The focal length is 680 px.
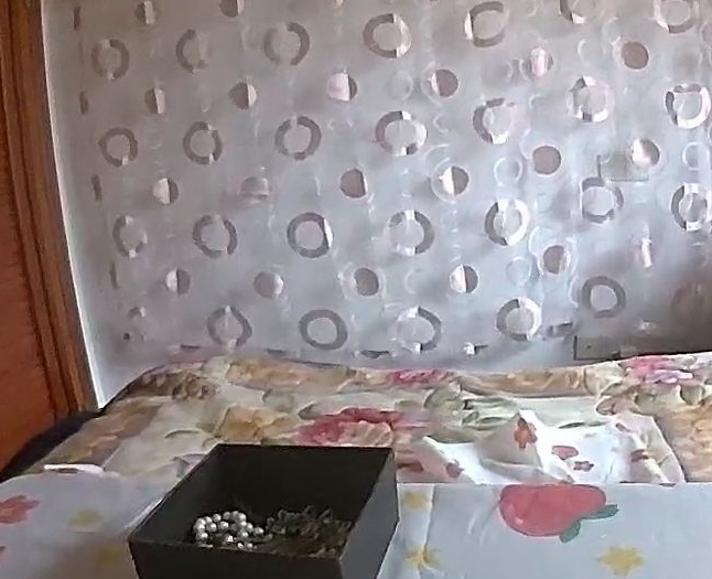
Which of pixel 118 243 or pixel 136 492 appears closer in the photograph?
pixel 136 492

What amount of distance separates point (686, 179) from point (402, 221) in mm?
919

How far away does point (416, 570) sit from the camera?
14.95 inches

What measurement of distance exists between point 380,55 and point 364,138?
27.3cm

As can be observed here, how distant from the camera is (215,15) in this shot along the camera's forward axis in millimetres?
2101

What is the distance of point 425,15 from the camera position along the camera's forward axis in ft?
6.595

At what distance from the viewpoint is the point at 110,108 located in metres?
2.213

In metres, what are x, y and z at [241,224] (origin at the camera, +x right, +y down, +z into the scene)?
(-0.375, -0.221, 2.234)

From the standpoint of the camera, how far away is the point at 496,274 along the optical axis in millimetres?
2145

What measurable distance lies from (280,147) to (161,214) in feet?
1.558

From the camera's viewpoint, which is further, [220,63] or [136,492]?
[220,63]

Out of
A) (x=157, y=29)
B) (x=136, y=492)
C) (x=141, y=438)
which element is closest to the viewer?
(x=136, y=492)

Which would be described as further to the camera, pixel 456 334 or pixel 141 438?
pixel 456 334

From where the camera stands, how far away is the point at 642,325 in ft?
6.827

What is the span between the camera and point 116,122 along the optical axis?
7.291 feet

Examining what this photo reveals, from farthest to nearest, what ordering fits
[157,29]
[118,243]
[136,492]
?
[118,243], [157,29], [136,492]

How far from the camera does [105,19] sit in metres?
2.152

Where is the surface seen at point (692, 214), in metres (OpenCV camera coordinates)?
(1.059, -0.274, 1.972)

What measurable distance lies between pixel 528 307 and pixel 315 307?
2.281 ft

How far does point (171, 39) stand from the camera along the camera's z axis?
2136mm

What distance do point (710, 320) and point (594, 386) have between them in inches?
38.67

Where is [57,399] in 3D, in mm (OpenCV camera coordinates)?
(-665, 225, 1397)

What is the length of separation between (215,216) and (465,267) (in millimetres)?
838
